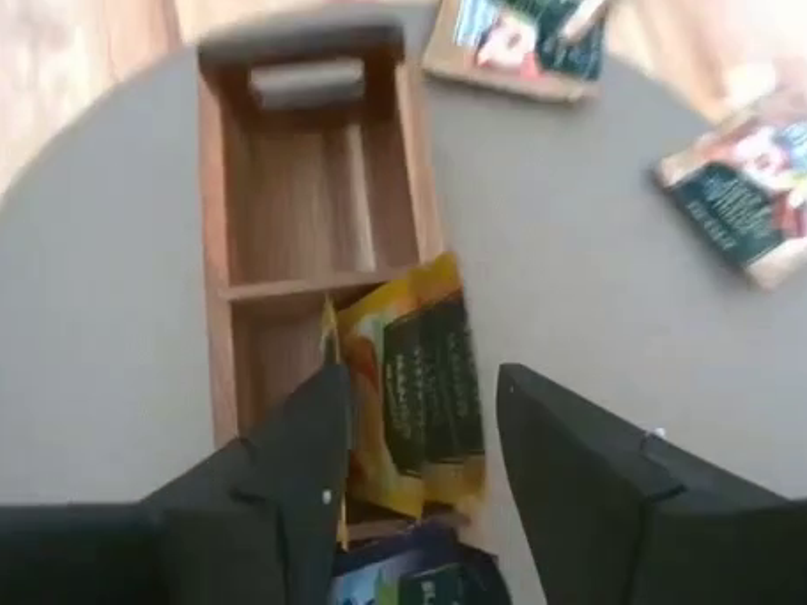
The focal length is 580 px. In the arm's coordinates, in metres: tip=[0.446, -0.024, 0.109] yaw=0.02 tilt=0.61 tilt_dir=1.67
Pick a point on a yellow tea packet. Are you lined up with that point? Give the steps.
Yellow tea packet: at (415, 393)
Spot straight below the gripper: (422, 401)
Gap right in the picture ≈ -0.002 m
Gap up in the picture ≈ 0.002 m
Picture right, in the arm's axes = (cos(yaw), sin(yaw)) = (cos(0.02), sin(0.02)) = (1.000, 0.020)
Picture up, in the arm's axes = (-sin(yaw), cos(yaw)) = (-0.020, 1.000)
Move = gap right × picture right + gap up × picture up = -0.002 × (1.000, 0.020) + 0.002 × (-0.020, 1.000) = (-0.002, 0.002) m
New position = tip + move = (0.446, -0.024) + (-0.002, 0.002) = (0.444, -0.022) m
Length of the move = √((-0.002)² + 0.002²) = 0.003 m
Lined up (within 0.02 m)? 0.003 < 0.02, so yes
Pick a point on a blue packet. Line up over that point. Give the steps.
Blue packet: at (406, 579)
Spot straight below the gripper: (422, 401)
Gap right in the picture ≈ -0.005 m
Gap up in the picture ≈ -0.047 m
Picture right, in the arm's axes = (cos(yaw), sin(yaw)) = (cos(0.02), sin(0.02)) = (1.000, 0.020)
Picture up, in the arm's axes = (-sin(yaw), cos(yaw)) = (-0.020, 1.000)
Move = gap right × picture right + gap up × picture up = -0.005 × (1.000, 0.020) + (-0.047) × (-0.020, 1.000) = (-0.004, -0.047) m
New position = tip + move = (0.446, -0.024) + (-0.004, -0.047) = (0.442, -0.071) m
Length of the move = √((-0.004)² + (-0.047)²) = 0.047 m
Lined up before the move (within 0.02 m)? 0.047 ≥ 0.02, so no
